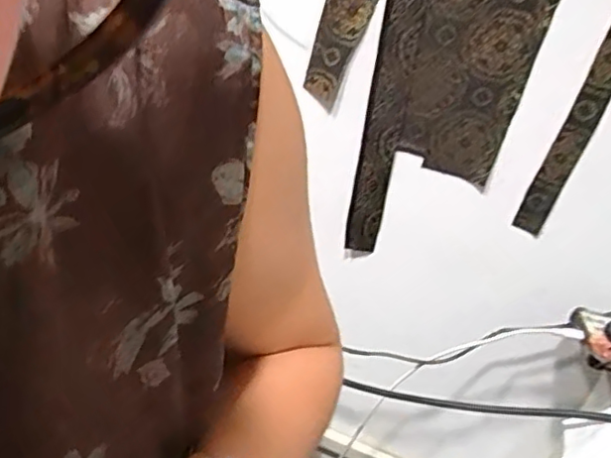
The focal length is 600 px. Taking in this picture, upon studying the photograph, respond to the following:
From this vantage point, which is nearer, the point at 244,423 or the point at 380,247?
the point at 244,423

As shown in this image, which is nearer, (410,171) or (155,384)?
(155,384)

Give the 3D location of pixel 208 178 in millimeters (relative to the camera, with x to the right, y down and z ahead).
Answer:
(-41, -20, 241)

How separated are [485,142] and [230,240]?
0.437 metres

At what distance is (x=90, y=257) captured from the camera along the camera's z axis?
0.208 meters

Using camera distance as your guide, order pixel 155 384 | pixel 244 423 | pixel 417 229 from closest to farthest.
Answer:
pixel 155 384, pixel 244 423, pixel 417 229

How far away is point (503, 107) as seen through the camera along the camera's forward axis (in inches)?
24.00

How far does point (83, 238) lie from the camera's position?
20.5 cm

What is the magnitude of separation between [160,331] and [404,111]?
0.454 m

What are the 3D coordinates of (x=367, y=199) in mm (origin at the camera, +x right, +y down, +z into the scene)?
(61, -31, 682)

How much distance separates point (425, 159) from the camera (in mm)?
654

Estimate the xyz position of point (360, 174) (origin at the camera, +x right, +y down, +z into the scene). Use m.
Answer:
(0.053, -0.058, 0.670)

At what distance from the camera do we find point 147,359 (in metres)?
0.238

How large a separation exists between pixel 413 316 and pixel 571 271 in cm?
16.5

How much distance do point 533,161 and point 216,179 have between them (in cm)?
45.9

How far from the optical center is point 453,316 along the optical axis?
69.2cm

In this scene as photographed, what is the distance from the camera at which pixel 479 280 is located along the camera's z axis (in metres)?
0.669

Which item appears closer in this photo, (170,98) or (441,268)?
(170,98)

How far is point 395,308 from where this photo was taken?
0.720 metres

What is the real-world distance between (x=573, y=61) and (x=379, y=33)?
16.9 centimetres

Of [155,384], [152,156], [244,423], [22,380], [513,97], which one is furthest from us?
[513,97]

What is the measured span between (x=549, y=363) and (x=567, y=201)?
0.190 m

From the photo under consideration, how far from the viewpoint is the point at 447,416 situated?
0.785m
